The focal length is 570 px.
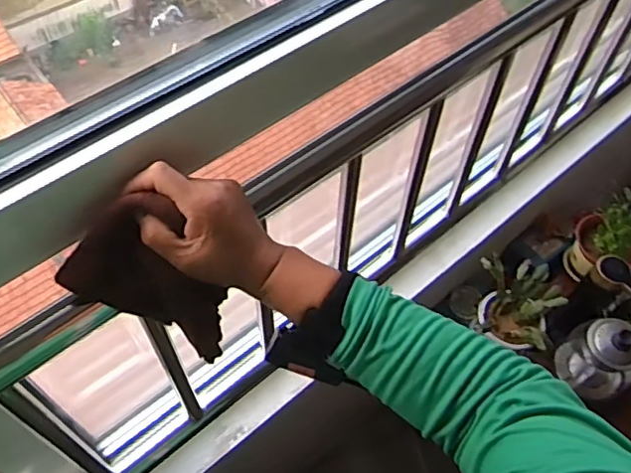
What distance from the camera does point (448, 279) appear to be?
1.186m

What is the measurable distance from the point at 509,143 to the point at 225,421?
0.640m

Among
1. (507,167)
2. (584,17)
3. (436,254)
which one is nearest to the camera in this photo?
(584,17)

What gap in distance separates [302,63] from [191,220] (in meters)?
0.725

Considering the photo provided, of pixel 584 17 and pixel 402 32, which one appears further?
pixel 402 32

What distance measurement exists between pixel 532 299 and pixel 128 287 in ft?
2.743

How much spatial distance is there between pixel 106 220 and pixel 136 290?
6.3 cm

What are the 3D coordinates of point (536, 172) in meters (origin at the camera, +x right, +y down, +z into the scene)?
(0.478, -0.139, 1.267)

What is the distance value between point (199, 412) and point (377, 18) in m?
0.729

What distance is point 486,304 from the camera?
1.102 metres

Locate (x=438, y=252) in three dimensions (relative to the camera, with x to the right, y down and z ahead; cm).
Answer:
(23.0, 3.1, 108.6)

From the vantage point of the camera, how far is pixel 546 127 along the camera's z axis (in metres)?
1.012

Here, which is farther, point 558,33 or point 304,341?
point 558,33

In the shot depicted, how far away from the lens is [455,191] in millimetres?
892

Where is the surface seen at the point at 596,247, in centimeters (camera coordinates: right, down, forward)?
(55.1, 2.3, 115.1)

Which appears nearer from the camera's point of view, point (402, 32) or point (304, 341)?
point (304, 341)

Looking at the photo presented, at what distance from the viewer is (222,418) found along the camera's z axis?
0.922m

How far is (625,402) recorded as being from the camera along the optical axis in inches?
43.46

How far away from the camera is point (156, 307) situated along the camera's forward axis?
1.502 feet

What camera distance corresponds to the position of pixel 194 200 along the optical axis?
1.390 ft

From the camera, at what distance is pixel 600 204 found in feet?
4.010

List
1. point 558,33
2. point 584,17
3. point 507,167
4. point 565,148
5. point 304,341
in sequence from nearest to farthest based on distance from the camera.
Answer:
point 304,341
point 558,33
point 584,17
point 507,167
point 565,148

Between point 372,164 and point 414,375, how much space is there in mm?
643
